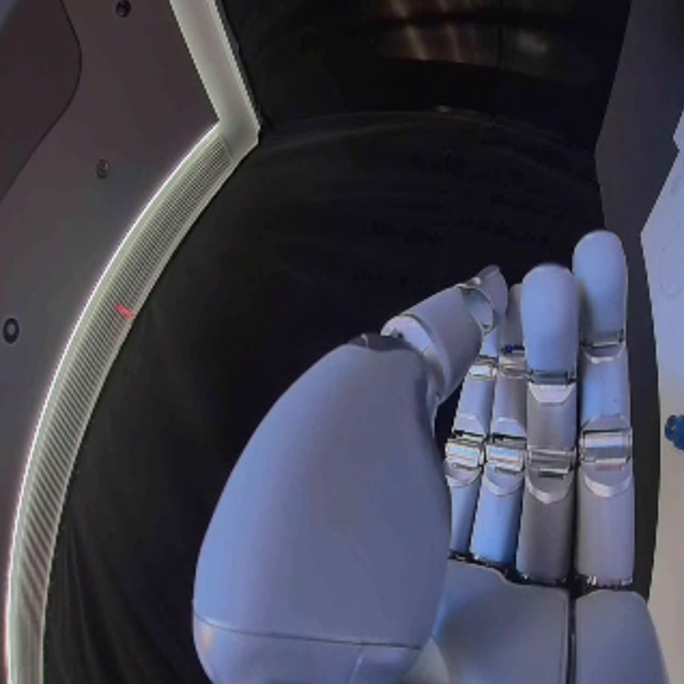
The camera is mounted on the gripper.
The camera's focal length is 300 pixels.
[request] Who's farther from the camera here, the point at (183, 151) or the point at (179, 489)?
[reply] The point at (183, 151)
[request] Who's farther from the camera here, the point at (291, 91) or the point at (403, 285)?
[reply] The point at (291, 91)
[request] Who's farther from the camera here, the point at (186, 222) or the point at (454, 183)?
[reply] The point at (186, 222)
[request] Based on this photo, what's the distance between the point at (454, 183) and the point at (179, 489)?
[reply] About 35.9 in
[request] how far is it the point at (183, 151) to the point at (226, 248)
[reply] About 20.6 in
[request] Measure how far the point at (291, 91) and the point at (403, 285) are from each other.
[reply] About 40.7 in
[request] i need the depth for the point at (226, 248)
[reply] About 37.4 in
